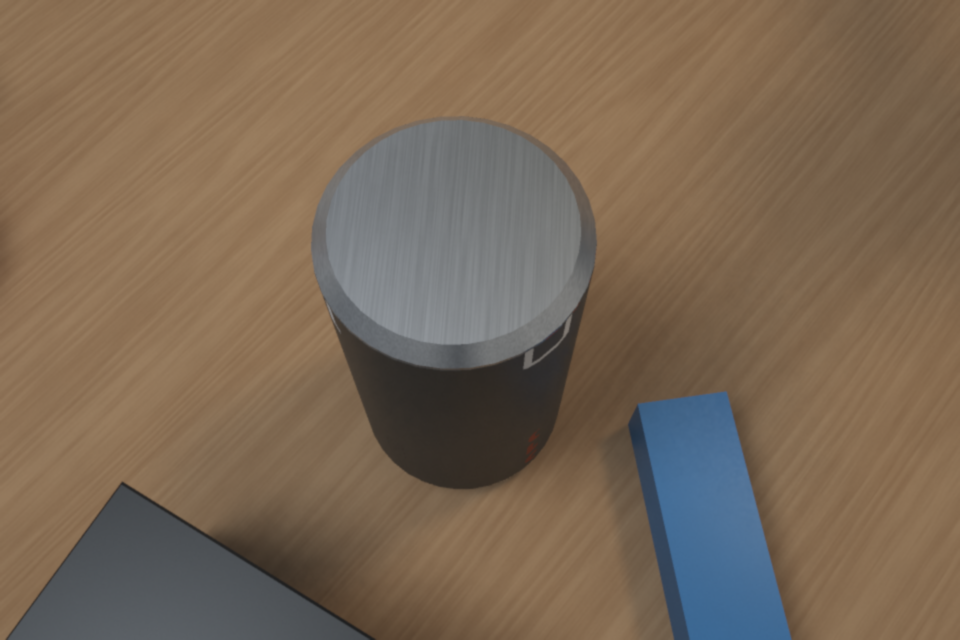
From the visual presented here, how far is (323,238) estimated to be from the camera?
21.3 centimetres

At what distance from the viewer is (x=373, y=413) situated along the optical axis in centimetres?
26.9

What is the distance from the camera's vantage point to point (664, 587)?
29.8 centimetres

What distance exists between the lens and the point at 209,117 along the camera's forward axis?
37.2cm

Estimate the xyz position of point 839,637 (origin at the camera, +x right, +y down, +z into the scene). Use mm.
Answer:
(113, 99, 294)

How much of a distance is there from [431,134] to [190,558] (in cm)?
11.9

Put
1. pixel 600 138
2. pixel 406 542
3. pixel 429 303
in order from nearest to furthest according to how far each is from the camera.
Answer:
1. pixel 429 303
2. pixel 406 542
3. pixel 600 138

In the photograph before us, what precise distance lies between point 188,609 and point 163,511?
25 millimetres

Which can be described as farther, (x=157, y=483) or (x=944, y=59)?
(x=944, y=59)

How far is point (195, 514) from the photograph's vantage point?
310 millimetres

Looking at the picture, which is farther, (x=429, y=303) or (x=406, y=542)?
(x=406, y=542)

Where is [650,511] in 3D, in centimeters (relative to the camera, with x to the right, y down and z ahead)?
(5.5, 6.2, 30.4)

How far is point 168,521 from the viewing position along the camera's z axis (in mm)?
234

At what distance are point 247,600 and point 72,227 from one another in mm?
189

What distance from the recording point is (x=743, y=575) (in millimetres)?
280

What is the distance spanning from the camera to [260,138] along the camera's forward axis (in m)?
0.368

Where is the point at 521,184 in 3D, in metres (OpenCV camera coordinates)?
(0.010, -0.031, 0.218)

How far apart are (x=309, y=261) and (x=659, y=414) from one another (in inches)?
5.47

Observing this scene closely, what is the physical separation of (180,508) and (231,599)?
3.66 inches

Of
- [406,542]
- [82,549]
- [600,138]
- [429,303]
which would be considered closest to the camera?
[429,303]

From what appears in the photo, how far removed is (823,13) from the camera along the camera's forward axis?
1.287 feet

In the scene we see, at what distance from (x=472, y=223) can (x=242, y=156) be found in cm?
18.1

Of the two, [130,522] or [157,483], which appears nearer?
[130,522]
